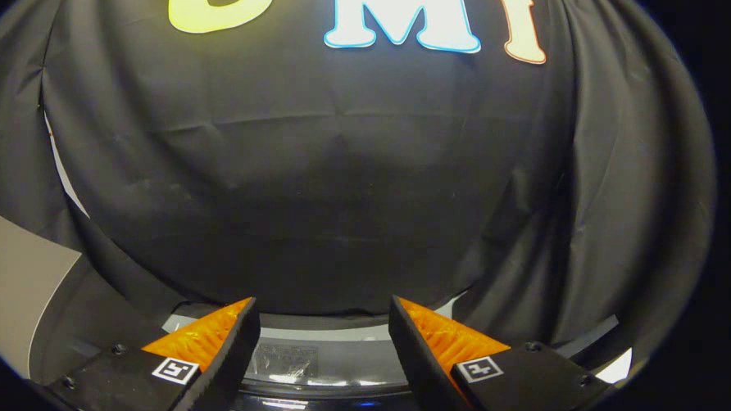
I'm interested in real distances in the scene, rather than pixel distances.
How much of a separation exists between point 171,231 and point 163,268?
0.223 metres

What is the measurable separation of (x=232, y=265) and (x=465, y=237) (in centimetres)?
80.2

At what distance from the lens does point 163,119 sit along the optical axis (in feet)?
1.663

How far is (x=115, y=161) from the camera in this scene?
512 millimetres

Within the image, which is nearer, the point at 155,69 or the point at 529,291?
the point at 155,69

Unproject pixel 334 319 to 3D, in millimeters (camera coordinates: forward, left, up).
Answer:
(989, 110, -530)

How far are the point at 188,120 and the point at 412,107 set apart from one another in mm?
552

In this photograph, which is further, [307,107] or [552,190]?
[552,190]

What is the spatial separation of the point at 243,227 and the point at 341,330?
23.90 inches

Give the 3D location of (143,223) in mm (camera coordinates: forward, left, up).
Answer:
(638, 702, -73)

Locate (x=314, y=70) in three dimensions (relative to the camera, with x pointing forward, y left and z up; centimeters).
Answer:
(52.2, 10.5, 34.9)

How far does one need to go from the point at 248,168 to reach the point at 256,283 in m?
0.497

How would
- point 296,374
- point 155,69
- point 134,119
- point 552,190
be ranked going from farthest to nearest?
1. point 552,190
2. point 134,119
3. point 155,69
4. point 296,374

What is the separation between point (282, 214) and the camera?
27.89 inches

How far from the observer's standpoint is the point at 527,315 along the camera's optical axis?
0.744 meters

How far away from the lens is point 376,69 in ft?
1.739

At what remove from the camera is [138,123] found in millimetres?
488

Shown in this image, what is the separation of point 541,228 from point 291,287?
904mm

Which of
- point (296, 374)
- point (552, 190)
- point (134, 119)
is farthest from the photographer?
point (552, 190)

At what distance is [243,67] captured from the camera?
0.492 m

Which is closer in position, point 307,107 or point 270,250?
point 307,107

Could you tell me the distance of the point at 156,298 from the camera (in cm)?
79.8

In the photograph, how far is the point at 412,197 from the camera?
724 mm
